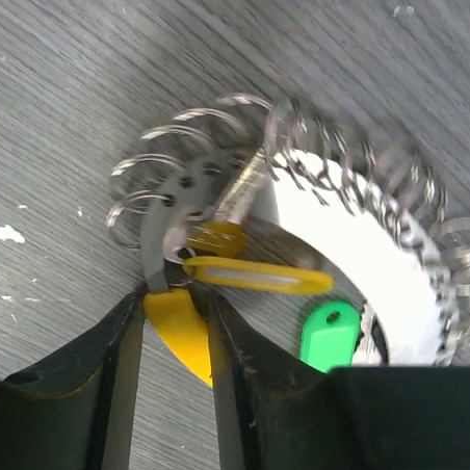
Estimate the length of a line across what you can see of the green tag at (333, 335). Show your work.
Actual size: about 1.9 cm
Endpoints: (303, 329), (356, 341)
Size in pixels = sqrt((356 - 303)^2 + (341 - 329)^2) = 54 px
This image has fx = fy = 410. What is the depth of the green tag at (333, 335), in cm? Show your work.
Depth = focal length * actual size / size in pixels = 410 * 1.9 / 54 = 14.4 cm
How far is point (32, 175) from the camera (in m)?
0.125
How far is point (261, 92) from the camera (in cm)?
10.9
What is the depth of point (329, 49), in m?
0.103
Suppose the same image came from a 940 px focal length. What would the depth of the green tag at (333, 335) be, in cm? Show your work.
Depth = focal length * actual size / size in pixels = 940 * 1.9 / 54 = 33.1 cm
